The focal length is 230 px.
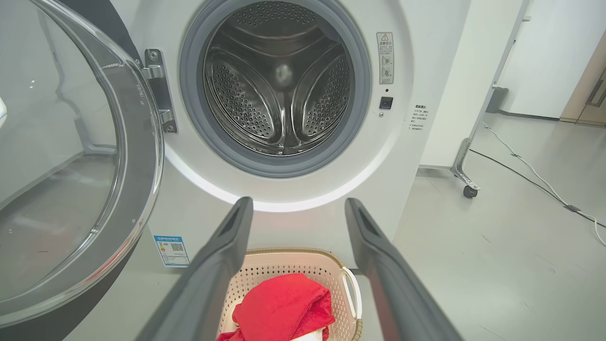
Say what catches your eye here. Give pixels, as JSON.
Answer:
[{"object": "cable", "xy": [533, 183]}]

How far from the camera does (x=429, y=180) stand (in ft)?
3.757

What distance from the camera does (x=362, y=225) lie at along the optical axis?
0.271 ft

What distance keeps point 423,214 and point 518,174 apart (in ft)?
2.822

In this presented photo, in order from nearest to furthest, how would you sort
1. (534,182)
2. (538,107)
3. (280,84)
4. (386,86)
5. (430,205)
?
1. (386,86)
2. (280,84)
3. (430,205)
4. (534,182)
5. (538,107)

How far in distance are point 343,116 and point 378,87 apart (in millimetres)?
77

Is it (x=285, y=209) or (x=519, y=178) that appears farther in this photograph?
(x=519, y=178)

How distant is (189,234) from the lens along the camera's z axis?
1.672 feet

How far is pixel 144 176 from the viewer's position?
0.277 m

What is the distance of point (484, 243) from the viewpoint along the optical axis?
2.538 feet

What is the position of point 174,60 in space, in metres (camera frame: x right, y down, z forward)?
(-0.206, -0.197, 0.356)

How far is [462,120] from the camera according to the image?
982 millimetres

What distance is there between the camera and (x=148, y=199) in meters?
0.266

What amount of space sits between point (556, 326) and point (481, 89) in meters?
0.830

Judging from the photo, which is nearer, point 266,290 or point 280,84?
point 266,290

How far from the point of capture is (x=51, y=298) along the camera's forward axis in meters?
0.165

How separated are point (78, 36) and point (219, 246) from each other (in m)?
0.252

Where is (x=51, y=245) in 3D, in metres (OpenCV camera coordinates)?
(-0.247, 0.059, 0.213)
